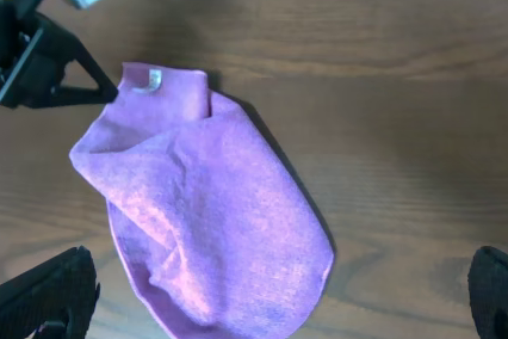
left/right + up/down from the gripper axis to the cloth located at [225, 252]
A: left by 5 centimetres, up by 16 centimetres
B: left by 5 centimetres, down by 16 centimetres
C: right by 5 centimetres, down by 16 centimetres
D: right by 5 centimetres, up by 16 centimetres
B
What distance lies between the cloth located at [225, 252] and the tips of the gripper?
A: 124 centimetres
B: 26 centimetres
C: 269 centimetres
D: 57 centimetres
B
